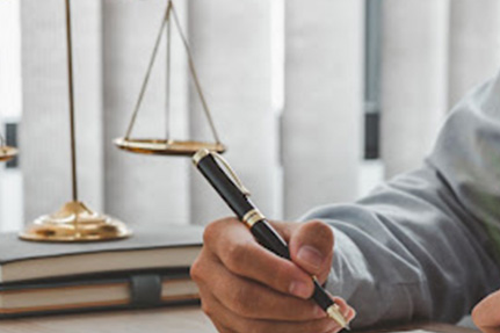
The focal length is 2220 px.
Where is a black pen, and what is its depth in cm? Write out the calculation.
Pixel: (255, 221)
Edges: (200, 151), (346, 327)
Size in pixels = √((346 − 200)² + (327 − 151)²) = 229 px
True size ≈ 15.1 cm
Depth = focal length × true size / size in pixels = 2220 × 15.1 / 229 = 146.4 cm
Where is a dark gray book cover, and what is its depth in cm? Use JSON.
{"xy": [57, 255], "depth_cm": 159.9}
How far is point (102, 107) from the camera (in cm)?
212.0
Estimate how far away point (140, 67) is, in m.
2.11
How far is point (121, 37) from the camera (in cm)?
210.4
